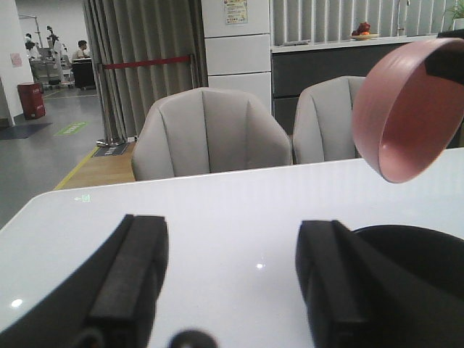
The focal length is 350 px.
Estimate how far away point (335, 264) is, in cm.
9.2
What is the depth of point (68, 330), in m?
0.063
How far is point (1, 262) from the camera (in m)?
0.586
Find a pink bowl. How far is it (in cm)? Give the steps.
Location: (408, 109)
Opposite edges: (408, 44), (408, 180)
Size in the image = 180 - 44 = 136 px
True size: about 12.8 cm
Distance = focal length * true size / size in the image = 350 * 12.8 / 136 = 32.9 cm
